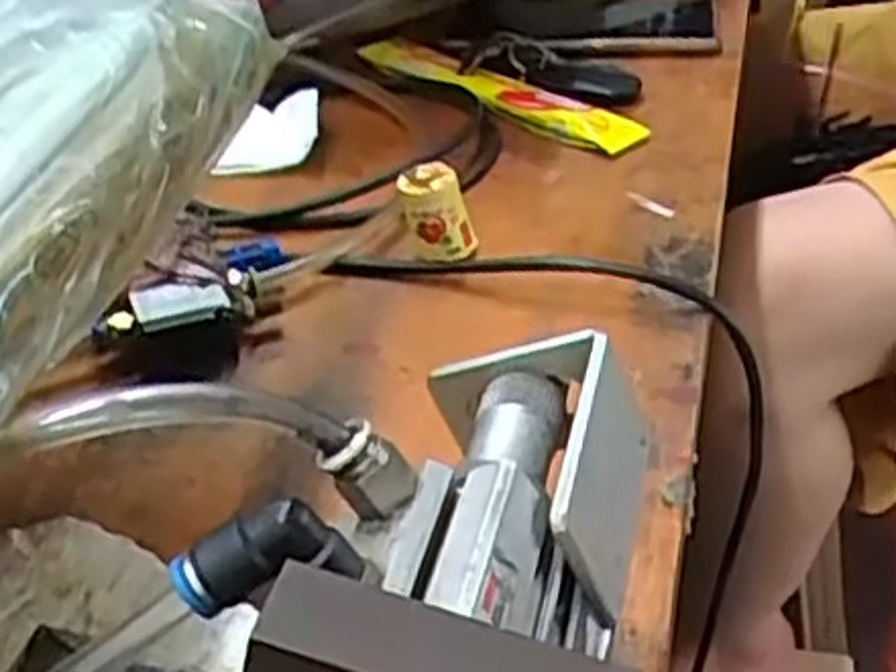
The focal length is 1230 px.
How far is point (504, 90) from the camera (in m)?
0.69
